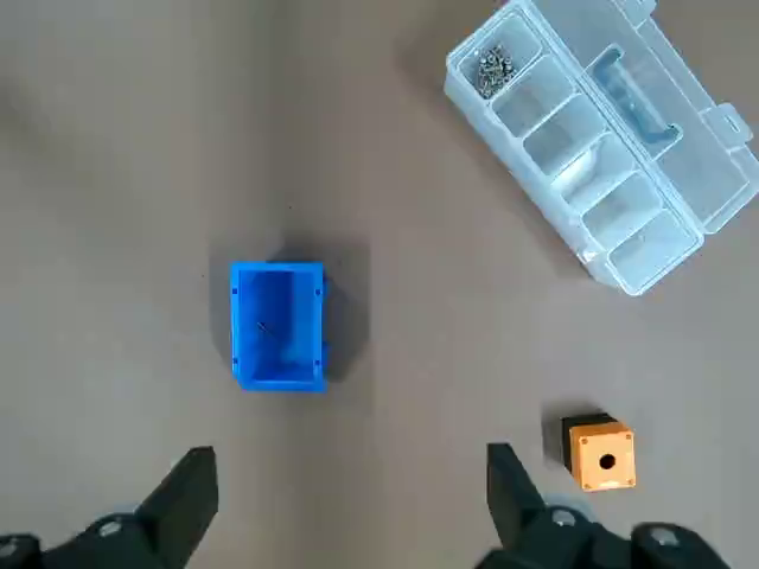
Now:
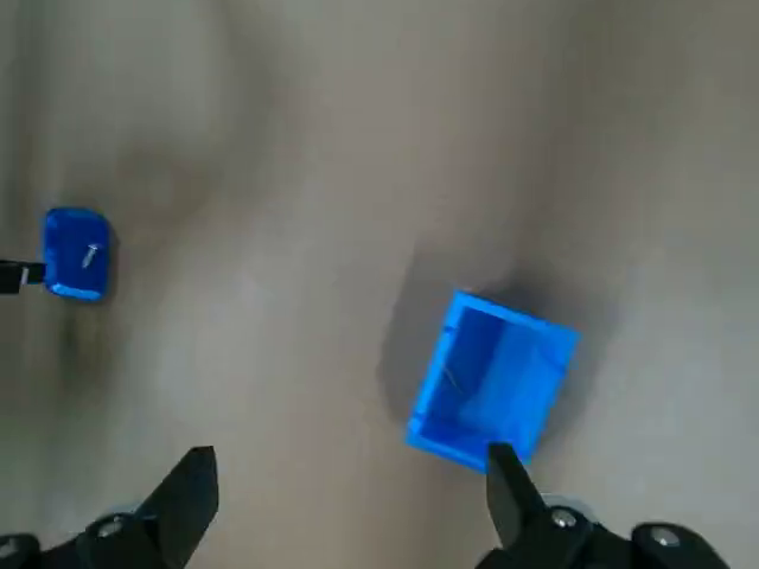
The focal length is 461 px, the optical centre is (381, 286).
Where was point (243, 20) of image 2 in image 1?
[17, 113]
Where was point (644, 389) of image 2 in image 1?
[400, 291]
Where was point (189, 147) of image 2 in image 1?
[5, 222]
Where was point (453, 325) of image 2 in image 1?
[236, 287]
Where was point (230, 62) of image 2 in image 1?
[18, 147]
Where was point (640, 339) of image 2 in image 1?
[384, 257]
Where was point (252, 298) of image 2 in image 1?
[98, 324]
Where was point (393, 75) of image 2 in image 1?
[147, 124]
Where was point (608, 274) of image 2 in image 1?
[346, 219]
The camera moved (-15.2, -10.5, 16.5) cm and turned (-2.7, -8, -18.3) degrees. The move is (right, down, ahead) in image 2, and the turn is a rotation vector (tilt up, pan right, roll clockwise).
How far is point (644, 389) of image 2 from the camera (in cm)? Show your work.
Same point in image 1: (400, 291)
Lens distortion: small
With the camera's turn undone = (400, 291) rotated by (2.7, 8, 18.3) degrees = (465, 286)
Parallax in x = 465 - 644 = -179 px
Pixels from centre = 465 - 381 = 84 px
Depth = (focal length * move right - pixels from centre * move ahead) / parallax = (461 * (-15.2) - 84 * 16.5) / (-179) = (-7007.2 - 1386) / (-179) = -8393.2 / (-179) = 46.9 cm
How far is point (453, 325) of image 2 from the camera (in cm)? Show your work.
Same point in image 1: (236, 287)
Lens distortion: small
With the camera's turn undone = (236, 287) rotated by (2.7, 8, 18.3) degrees = (313, 232)
Parallax in x = 313 - 453 = -140 px
Pixels from centre = 313 - 381 = -68 px
Depth = (focal length * move right - pixels from centre * move ahead) / parallax = (461 * (-15.2) - (-68) * 16.5) / (-140) = (-7007.2 - (-1122)) / (-140) = -5885.2 / (-140) = 42.0 cm
